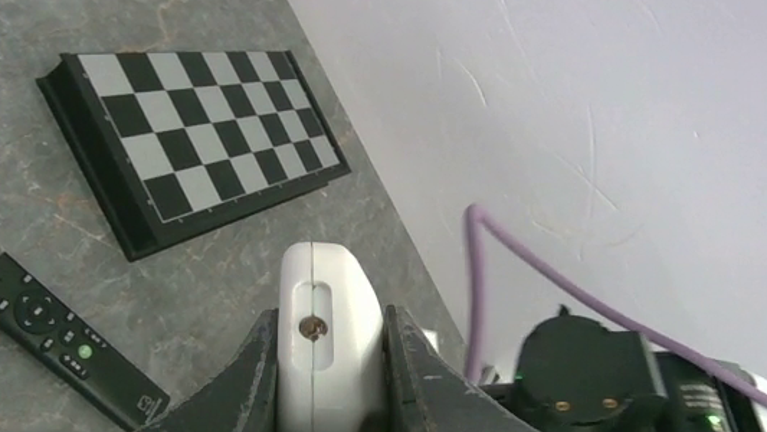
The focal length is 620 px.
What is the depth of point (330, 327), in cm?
11.2
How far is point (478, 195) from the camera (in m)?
0.843
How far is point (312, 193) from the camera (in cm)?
71.3
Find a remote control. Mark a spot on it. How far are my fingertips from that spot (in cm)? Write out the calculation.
Where the fingertips would meet: pixel (337, 320), depth ≈ 14.9 cm
Remote control: pixel (6, 294), depth ≈ 38.0 cm
Ahead = object depth - fingertip depth = 38.0 - 14.9 = 23.1 cm
Right of the fingertips ≈ -20.6 cm
Down from the fingertips ≈ 1.3 cm
Straight-line distance = sqrt(ahead^2 + right^2 + down^2) = sqrt(23.1^2 + (-20.6)^2 + 1.3^2) = 31.0 cm
